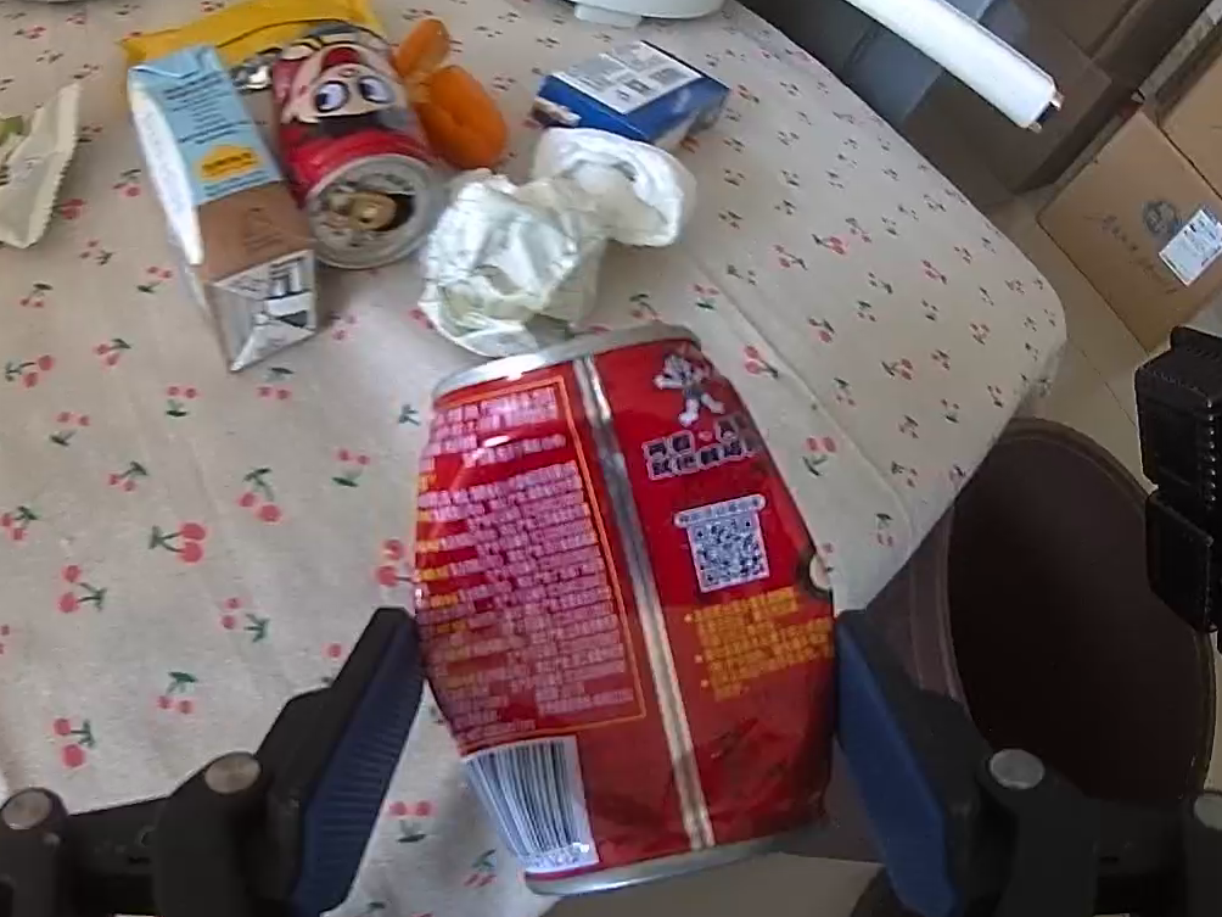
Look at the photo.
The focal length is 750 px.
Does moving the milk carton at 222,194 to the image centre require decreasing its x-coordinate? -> No
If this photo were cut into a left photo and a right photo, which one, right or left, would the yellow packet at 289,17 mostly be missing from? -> Right
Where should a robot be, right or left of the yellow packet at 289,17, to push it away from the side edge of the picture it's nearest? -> Left
